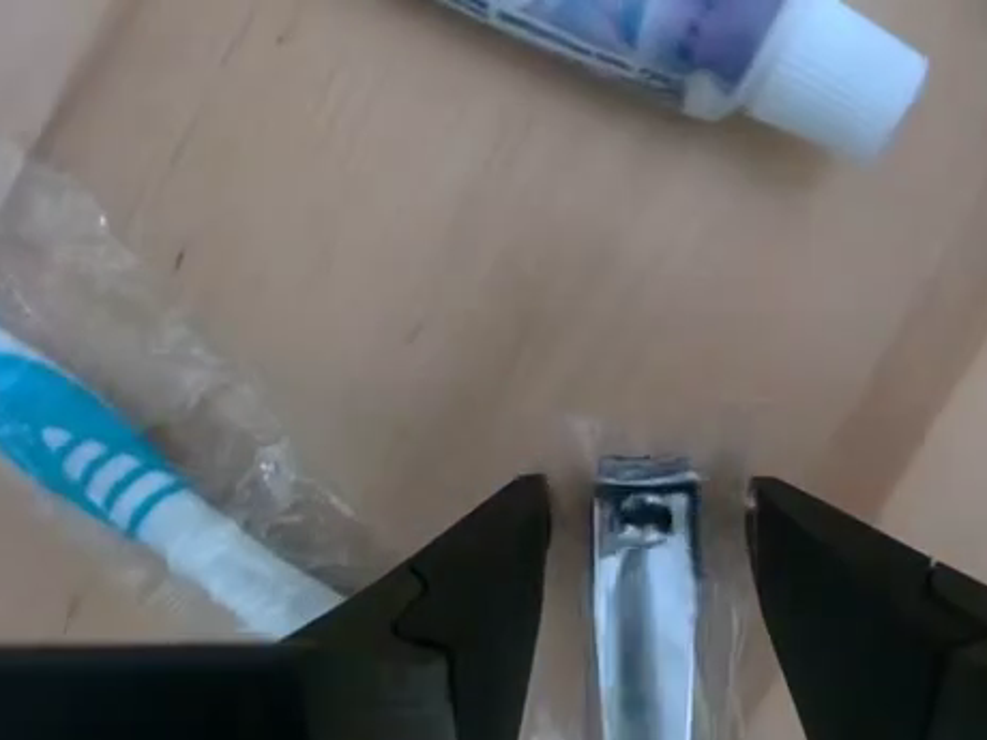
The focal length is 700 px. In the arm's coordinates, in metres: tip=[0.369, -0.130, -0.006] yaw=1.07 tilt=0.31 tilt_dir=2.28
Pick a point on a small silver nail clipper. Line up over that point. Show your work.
Small silver nail clipper: pixel (638, 625)
Going straight down, the gripper lands at: (651, 513)
Gap right in the image ~ -0.002 m
Gap up in the image ~ -0.017 m
Image right, in the arm's axes = (cos(yaw), sin(yaw)) = (cos(1.07), sin(1.07)) = (0.480, 0.877)
Image up, in the arm's axes = (-sin(yaw), cos(yaw)) = (-0.877, 0.480)
Move = gap right * image right + gap up * image up = -0.002 * (0.480, 0.877) + (-0.017) * (-0.877, 0.480) = (0.014, -0.010) m
Goal = tip + move = (0.369, -0.130) + (0.014, -0.010) = (0.383, -0.140) m
Distance to move = sqrt(0.014**2 + (-0.010)**2) = 0.017 m
Already lined up (within 0.02 m)? 0.017 < 0.02, so yes
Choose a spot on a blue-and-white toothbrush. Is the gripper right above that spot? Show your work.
Blue-and-white toothbrush: pixel (56, 440)
Going straight down, the gripper lands at: (651, 513)
Gap right in the image ~ -0.082 m
Gap up in the image ~ 0.013 m
Image right, in the arm's axes = (cos(yaw), sin(yaw)) = (cos(1.07), sin(1.07)) = (0.480, 0.877)
Image up, in the arm's axes = (-sin(yaw), cos(yaw)) = (-0.877, 0.480)
Move = gap right * image right + gap up * image up = -0.082 * (0.480, 0.877) + 0.013 * (-0.877, 0.480) = (-0.051, -0.066) m
Goal = tip + move = (0.369, -0.130) + (-0.051, -0.066) = (0.318, -0.196) m
Distance to move = sqrt((-0.051)**2 + (-0.066)**2) = 0.083 m
Lined up (within 0.02 m)? 0.083 >= 0.02, so no
